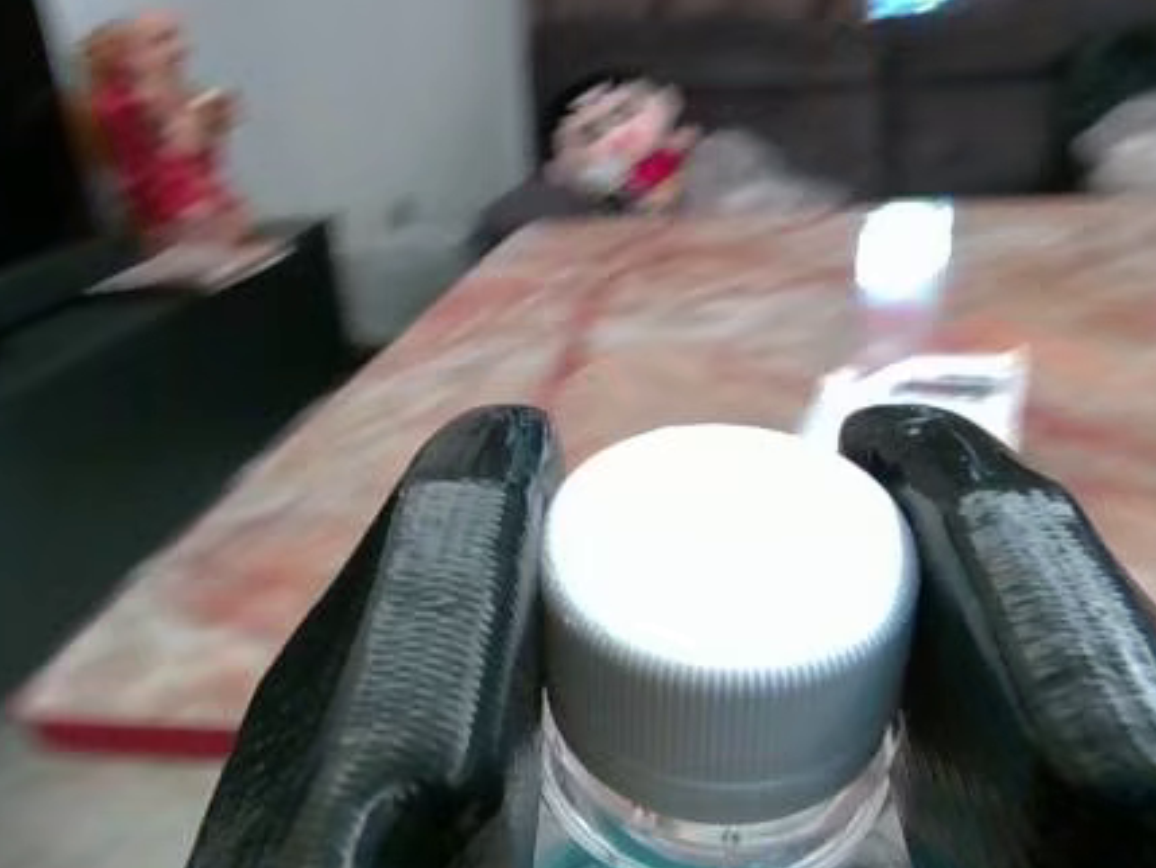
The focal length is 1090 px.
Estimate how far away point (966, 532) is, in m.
0.071
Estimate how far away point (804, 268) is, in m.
0.930
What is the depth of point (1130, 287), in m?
0.824
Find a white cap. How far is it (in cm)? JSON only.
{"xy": [731, 580], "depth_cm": 7.5}
